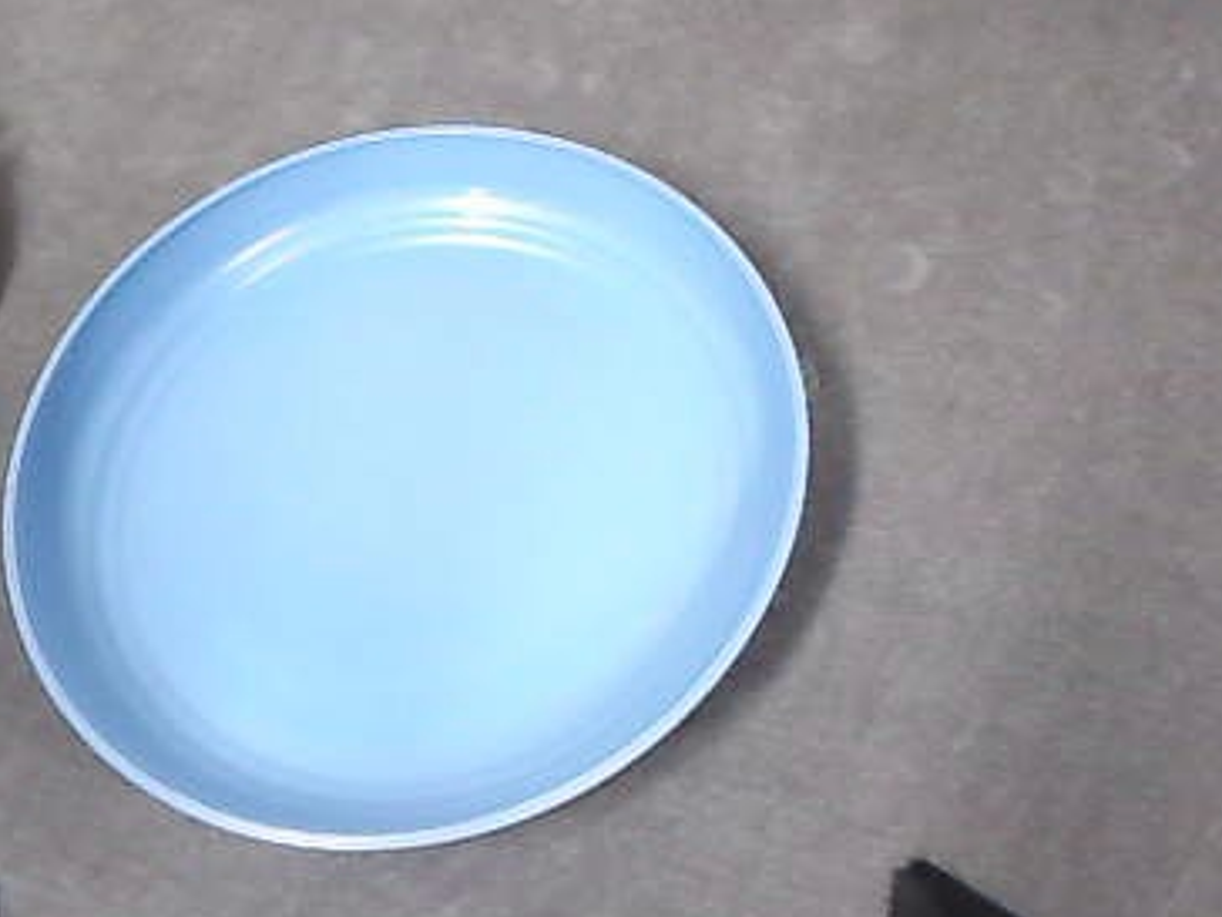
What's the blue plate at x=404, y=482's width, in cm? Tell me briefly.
The span of the blue plate at x=404, y=482 from edge to edge is 19.6 cm.
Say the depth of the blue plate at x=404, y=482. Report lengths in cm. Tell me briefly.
The blue plate at x=404, y=482 is at a depth of 39.0 cm.
